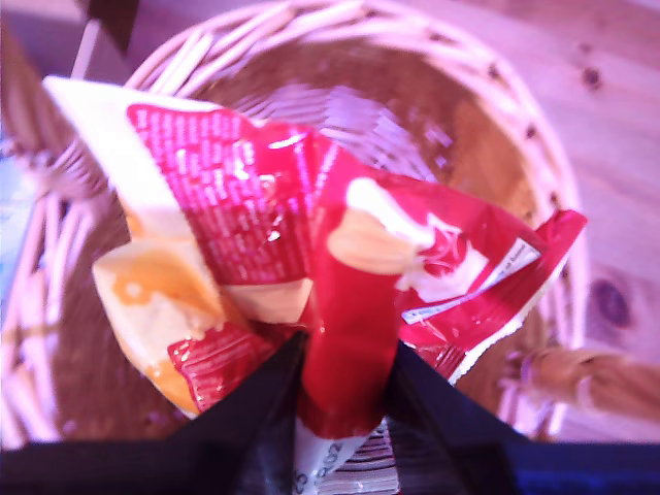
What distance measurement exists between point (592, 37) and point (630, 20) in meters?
0.035

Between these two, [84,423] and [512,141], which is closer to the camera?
[84,423]

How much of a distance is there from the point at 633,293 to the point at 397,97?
0.623 ft

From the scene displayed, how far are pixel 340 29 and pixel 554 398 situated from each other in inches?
5.71

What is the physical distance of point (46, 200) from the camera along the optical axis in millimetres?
152

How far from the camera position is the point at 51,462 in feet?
0.178

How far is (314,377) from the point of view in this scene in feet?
0.366

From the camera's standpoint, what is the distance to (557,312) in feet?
0.502

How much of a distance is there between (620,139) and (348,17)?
224 mm

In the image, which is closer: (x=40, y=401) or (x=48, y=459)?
(x=48, y=459)

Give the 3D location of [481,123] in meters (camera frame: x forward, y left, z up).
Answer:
(0.186, -0.057, 0.051)

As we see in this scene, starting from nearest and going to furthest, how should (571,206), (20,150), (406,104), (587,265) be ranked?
(20,150)
(571,206)
(406,104)
(587,265)

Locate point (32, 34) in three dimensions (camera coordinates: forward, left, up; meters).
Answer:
(0.240, 0.157, 0.111)

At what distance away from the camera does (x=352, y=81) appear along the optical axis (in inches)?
8.29

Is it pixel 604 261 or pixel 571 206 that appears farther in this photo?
pixel 604 261

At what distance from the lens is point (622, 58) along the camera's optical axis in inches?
12.60

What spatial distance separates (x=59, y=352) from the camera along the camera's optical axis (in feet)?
0.486

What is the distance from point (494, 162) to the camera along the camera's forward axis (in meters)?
0.193

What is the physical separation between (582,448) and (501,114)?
5.54 inches

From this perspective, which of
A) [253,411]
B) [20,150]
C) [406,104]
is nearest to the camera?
[253,411]

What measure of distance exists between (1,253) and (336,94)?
0.185 meters

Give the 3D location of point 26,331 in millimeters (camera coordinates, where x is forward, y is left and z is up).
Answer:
(144, 95, -25)

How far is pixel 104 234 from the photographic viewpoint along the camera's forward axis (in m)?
0.165
